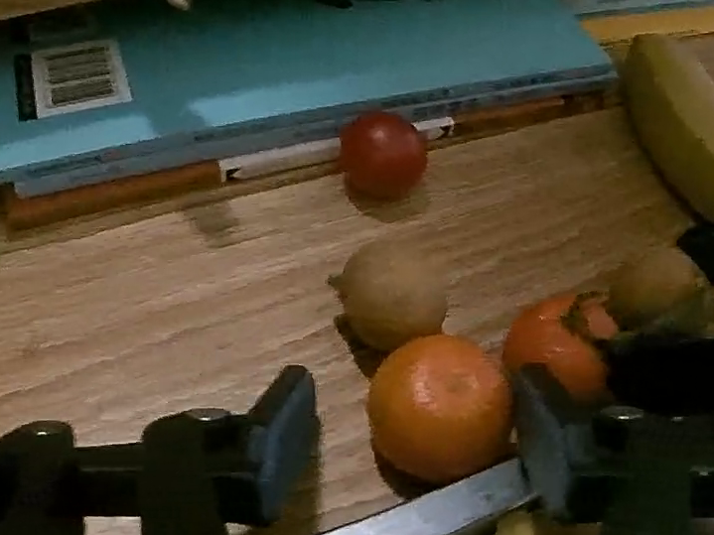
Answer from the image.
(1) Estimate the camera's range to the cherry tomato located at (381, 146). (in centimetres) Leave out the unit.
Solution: 21.1
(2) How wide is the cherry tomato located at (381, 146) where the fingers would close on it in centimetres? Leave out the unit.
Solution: 2.5
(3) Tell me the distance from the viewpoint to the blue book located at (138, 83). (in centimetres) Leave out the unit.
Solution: 20.2
